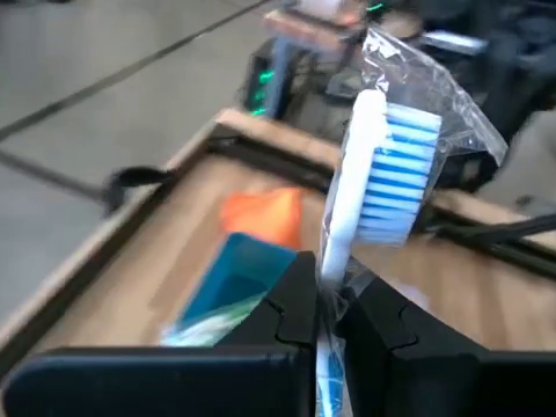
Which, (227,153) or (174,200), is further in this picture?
(227,153)

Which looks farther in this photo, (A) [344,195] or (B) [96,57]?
(B) [96,57]

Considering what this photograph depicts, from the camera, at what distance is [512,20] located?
0.937ft

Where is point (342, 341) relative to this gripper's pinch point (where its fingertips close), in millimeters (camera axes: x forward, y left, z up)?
(-24, -1, -10)

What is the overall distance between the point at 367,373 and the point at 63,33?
3.555 m

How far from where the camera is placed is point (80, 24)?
3.093 metres

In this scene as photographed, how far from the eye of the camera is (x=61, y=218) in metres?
1.574

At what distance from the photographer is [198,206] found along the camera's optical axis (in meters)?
0.574

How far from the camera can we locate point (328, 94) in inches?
106.05

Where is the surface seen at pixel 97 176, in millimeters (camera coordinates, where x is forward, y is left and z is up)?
(1819, 862, 153)

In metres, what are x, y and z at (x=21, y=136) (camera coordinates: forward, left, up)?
(1.905, 1.284, 0.363)

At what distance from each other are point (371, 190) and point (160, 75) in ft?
9.744

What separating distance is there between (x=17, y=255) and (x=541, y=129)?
4595 millimetres

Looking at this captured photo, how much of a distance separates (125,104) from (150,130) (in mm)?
306

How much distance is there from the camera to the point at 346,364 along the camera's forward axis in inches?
3.25

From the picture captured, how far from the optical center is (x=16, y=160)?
5.811 ft

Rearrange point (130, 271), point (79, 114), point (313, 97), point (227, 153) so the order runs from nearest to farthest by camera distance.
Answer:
point (130, 271), point (227, 153), point (79, 114), point (313, 97)

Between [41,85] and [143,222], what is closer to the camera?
[143,222]

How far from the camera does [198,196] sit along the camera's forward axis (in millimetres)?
592

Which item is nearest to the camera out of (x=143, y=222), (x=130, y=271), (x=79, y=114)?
(x=130, y=271)

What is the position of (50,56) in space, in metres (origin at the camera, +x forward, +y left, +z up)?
(2.582, 1.546, 1.036)

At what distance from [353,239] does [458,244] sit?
0.651 metres

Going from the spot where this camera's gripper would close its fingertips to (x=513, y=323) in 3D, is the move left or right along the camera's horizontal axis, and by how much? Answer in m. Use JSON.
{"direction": "right", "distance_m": 0.339}

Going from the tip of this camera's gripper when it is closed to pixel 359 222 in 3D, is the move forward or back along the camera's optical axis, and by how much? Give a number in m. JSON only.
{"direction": "back", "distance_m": 0.025}

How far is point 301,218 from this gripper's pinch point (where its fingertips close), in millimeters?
503

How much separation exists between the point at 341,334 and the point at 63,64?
119.16 inches

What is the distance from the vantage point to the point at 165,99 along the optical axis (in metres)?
2.513
